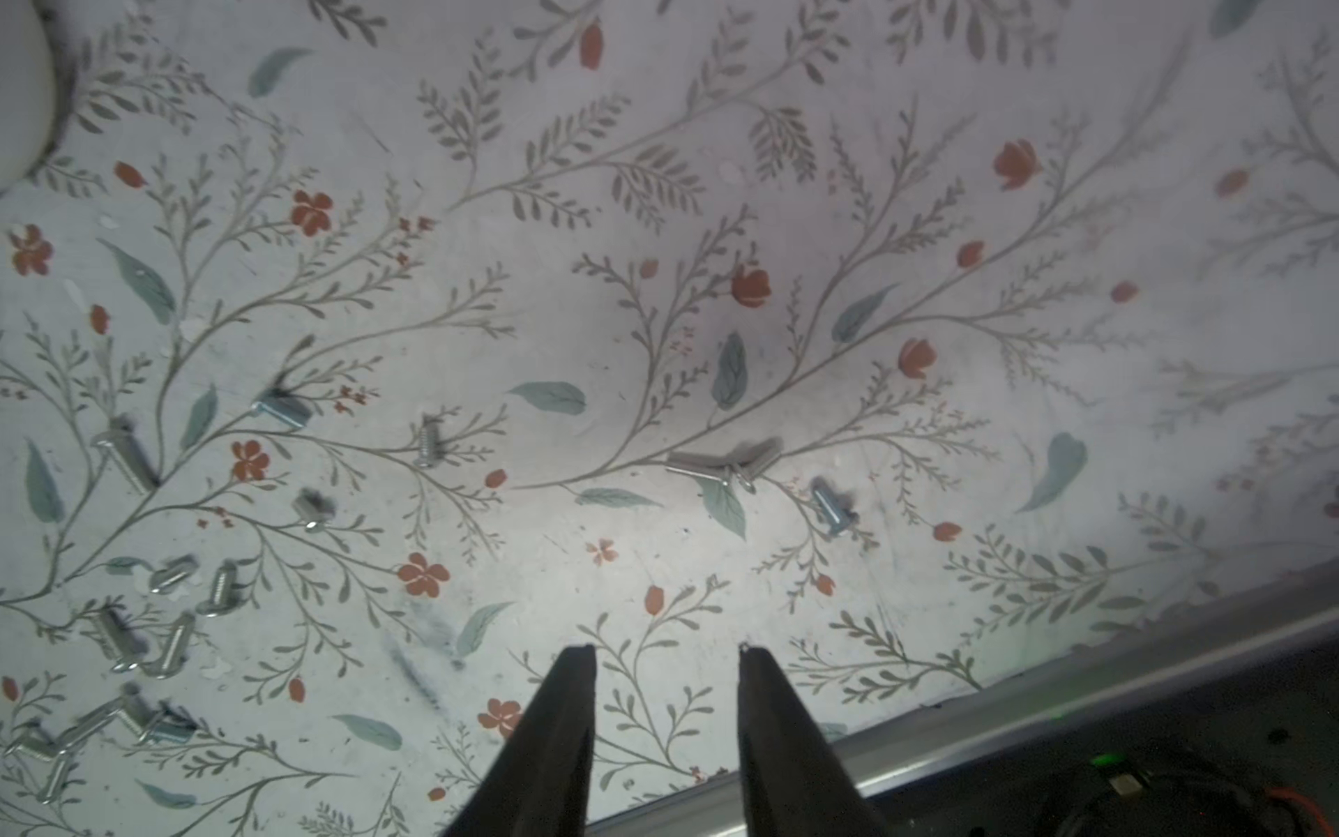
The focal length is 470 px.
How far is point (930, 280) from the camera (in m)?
0.144
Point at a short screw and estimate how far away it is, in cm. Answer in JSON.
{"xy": [220, 602], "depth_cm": 17.9}
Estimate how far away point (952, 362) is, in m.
0.148
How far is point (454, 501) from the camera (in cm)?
17.0
